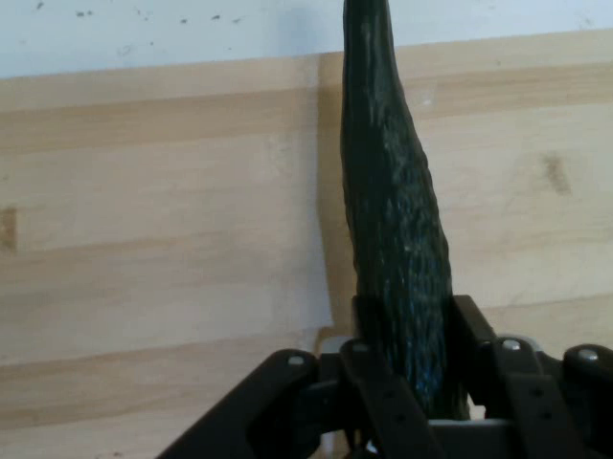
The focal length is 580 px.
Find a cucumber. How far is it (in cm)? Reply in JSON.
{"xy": [400, 249], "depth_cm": 17.2}
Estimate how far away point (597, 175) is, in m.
0.280
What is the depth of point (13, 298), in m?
0.247
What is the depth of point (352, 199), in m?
0.186
